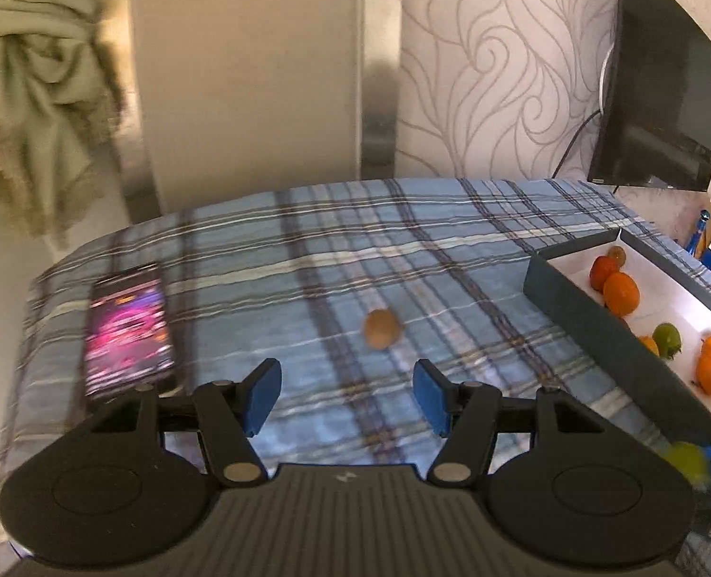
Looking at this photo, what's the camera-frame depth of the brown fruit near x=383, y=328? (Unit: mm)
It's 232 mm away.

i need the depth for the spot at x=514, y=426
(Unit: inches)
I'd say 3.4 in.

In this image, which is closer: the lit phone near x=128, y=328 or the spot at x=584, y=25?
The lit phone near x=128, y=328 is closer.

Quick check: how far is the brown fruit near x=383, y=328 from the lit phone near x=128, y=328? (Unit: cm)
Around 19.1 cm.

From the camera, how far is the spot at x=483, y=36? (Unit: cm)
44.7 cm from the camera.

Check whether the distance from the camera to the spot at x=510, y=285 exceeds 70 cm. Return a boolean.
False

